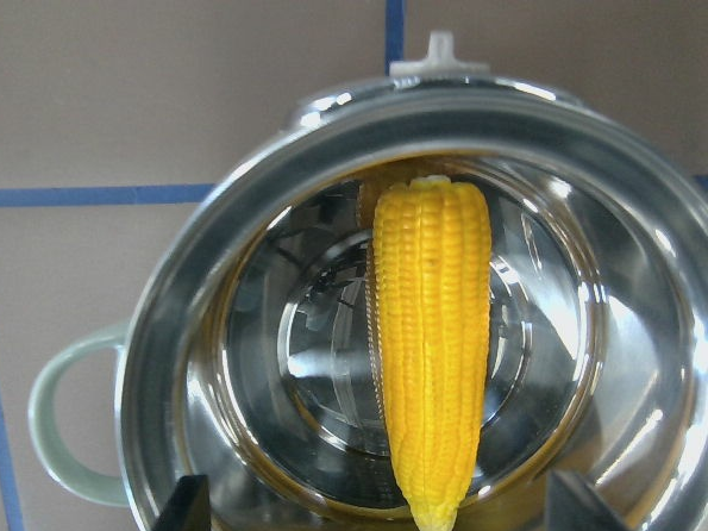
(1) Follow the gripper's pointing line: does it get within 1 inch of the pot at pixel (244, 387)? Return a boolean.
Solution: False
(2) Suppose you drive the end effector forward by 3 inches. Would you still come up short of the pot? Return a boolean.
Solution: True
